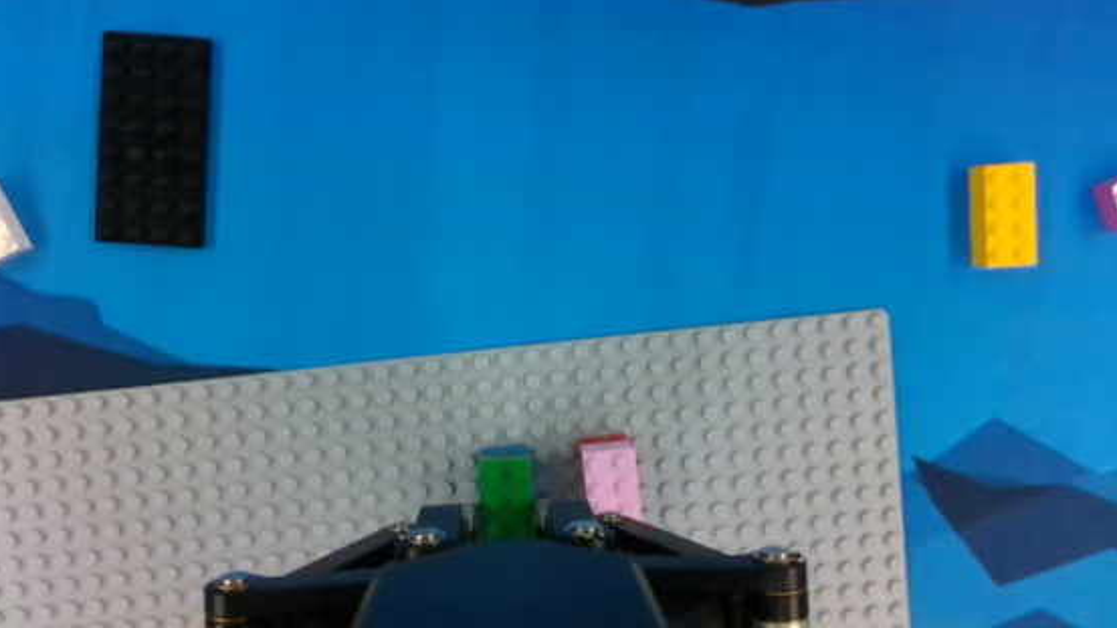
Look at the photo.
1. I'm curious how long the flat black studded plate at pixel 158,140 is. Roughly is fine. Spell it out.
six centimetres
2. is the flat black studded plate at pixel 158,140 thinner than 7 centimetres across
yes
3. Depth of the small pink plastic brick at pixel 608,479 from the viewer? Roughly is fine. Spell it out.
twenty-eight centimetres
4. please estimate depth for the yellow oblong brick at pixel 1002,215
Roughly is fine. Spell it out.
twenty-nine centimetres
